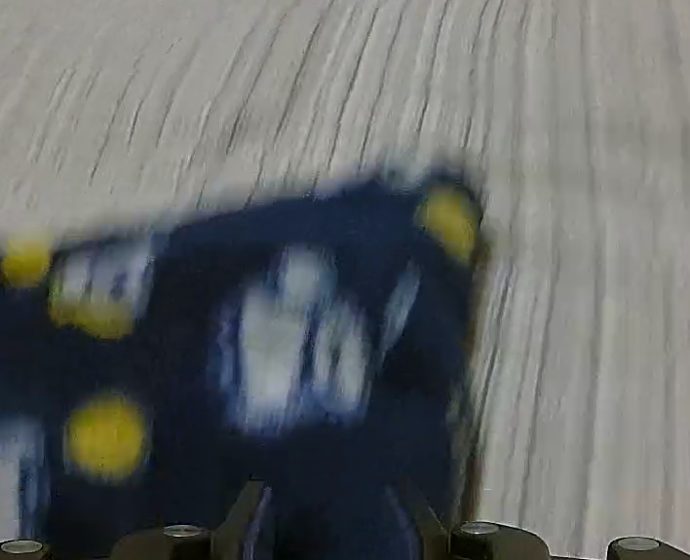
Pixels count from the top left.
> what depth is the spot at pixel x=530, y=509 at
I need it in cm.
About 22.4 centimeters.
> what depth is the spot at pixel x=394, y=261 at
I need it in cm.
About 24.3 centimeters.
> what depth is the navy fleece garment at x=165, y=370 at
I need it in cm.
About 22.7 centimeters.
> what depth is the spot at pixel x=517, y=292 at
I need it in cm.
About 28.2 centimeters.
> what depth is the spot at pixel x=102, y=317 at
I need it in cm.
About 24.5 centimeters.
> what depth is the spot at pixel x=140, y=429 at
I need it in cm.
About 21.6 centimeters.
